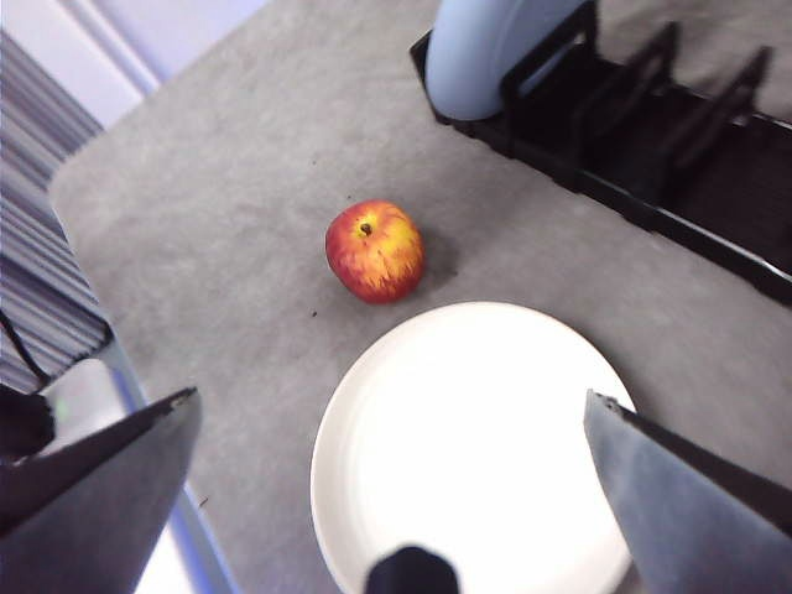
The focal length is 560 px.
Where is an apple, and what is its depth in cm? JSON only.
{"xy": [375, 251], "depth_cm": 38.9}
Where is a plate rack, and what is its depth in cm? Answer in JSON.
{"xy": [693, 161], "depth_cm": 38.3}
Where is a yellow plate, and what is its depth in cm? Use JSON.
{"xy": [470, 433], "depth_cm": 36.2}
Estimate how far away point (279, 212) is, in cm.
53.7
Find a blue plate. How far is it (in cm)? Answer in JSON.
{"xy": [495, 43], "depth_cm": 37.0}
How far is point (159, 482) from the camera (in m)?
0.11
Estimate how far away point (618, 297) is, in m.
0.38
